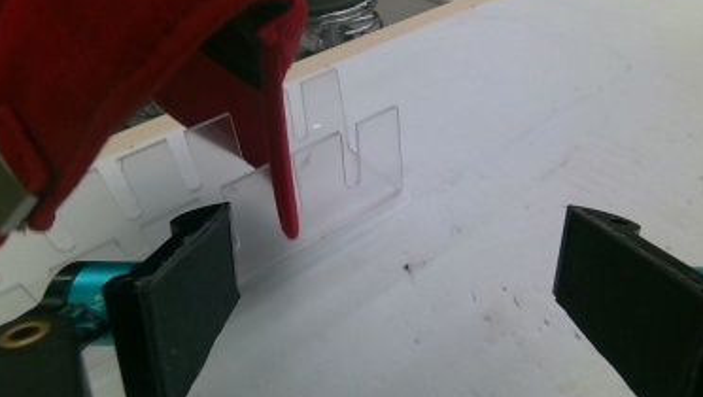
camera distance difference the point at (567,176) vs the slotted stand at pixel (333,169)	52 millimetres
Euclidean the slotted stand at pixel (333,169)–the point at (567,176)	171 millimetres
the point at (412,188) → the point at (669,157) length	187 millimetres
sensor-to-point at (412,188) distance	295 millimetres
